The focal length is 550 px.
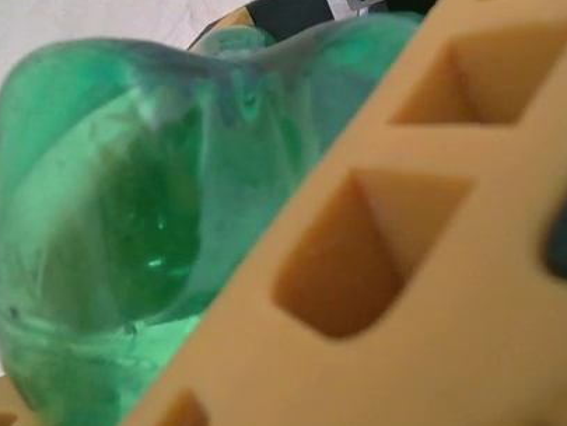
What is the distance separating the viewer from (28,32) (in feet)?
1.208

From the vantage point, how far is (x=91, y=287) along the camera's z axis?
0.063m

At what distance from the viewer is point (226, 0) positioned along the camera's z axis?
44.9cm

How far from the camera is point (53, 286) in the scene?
6.3 centimetres

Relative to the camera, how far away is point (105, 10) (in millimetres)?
397

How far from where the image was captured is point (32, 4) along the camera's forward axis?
1.224 ft

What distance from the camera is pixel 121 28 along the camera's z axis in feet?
1.315
